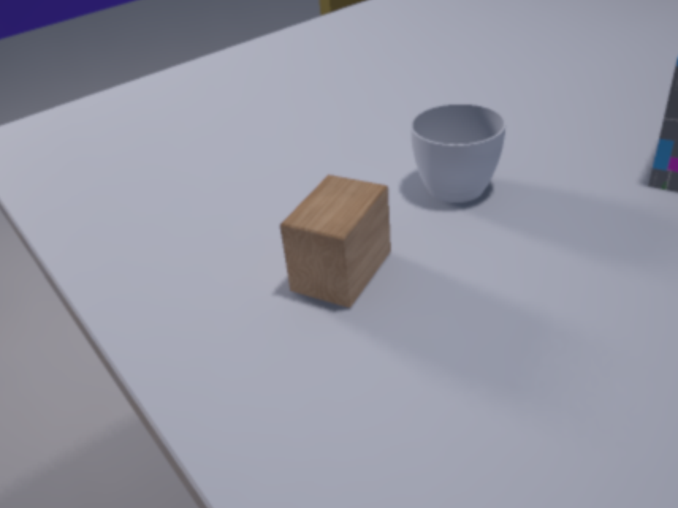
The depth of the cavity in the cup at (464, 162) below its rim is 56mm.
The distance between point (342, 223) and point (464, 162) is 128mm.
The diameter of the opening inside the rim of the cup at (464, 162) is 69mm.
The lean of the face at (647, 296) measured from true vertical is 90°.
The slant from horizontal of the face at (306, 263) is 90°.
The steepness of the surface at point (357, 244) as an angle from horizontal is 90°.
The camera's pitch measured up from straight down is 53°.
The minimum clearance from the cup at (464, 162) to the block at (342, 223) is 65mm.
